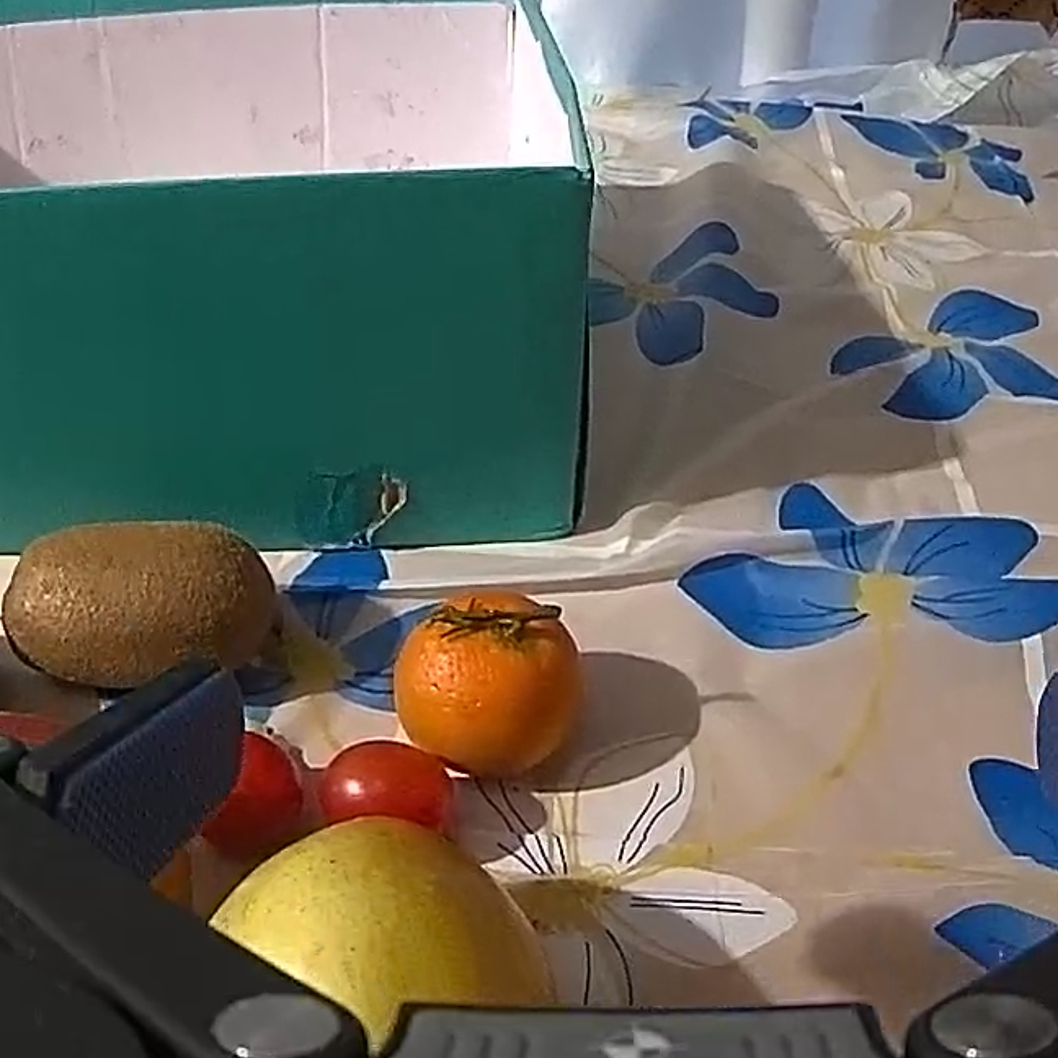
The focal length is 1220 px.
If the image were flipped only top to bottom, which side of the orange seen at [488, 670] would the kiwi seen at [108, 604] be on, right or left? left
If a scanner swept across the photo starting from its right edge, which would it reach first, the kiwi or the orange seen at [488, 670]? the orange
